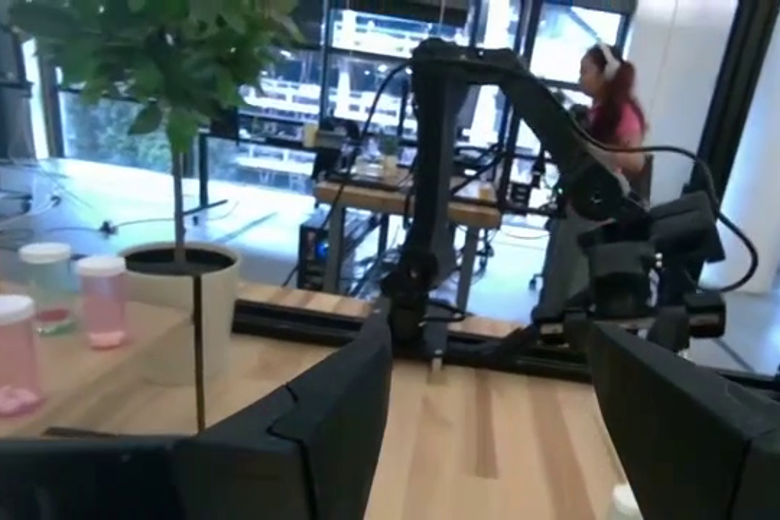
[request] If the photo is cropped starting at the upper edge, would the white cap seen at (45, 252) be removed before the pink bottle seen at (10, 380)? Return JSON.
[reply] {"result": "yes"}
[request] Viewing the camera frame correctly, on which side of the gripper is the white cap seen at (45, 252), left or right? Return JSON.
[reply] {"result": "left"}
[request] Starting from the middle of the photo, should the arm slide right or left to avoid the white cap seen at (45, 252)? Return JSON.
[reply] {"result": "right"}
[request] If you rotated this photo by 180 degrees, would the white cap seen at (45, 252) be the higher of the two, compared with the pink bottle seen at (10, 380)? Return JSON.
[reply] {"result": "no"}
